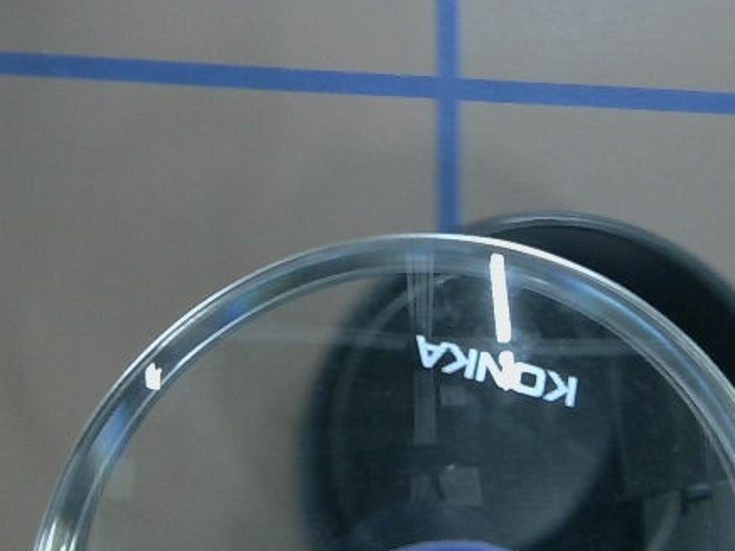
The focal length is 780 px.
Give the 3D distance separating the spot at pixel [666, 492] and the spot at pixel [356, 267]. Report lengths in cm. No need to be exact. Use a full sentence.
The segment joining the spot at pixel [666, 492] and the spot at pixel [356, 267] has a length of 11 centimeters.

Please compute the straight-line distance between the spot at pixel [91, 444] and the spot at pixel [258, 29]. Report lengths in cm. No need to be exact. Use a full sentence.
The actual distance between the spot at pixel [91, 444] and the spot at pixel [258, 29] is close to 20 centimeters.

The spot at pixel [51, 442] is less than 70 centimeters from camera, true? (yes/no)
yes

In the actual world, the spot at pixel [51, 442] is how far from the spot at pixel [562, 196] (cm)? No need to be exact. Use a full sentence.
A string stretched from the spot at pixel [51, 442] to the spot at pixel [562, 196] would measure 24 centimeters.

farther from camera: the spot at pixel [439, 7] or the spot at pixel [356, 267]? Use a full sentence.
When the spot at pixel [439, 7] and the spot at pixel [356, 267] are compared by camera distance, the farther is the spot at pixel [439, 7].

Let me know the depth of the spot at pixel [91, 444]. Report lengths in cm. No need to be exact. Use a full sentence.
The camera sees the spot at pixel [91, 444] at a depth of 21 centimeters.

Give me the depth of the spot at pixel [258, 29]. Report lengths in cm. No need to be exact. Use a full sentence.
The distance between the lens and the spot at pixel [258, 29] is 34 centimeters.

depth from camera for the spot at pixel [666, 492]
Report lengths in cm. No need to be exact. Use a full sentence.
The camera is separated from the spot at pixel [666, 492] by 23 centimeters.

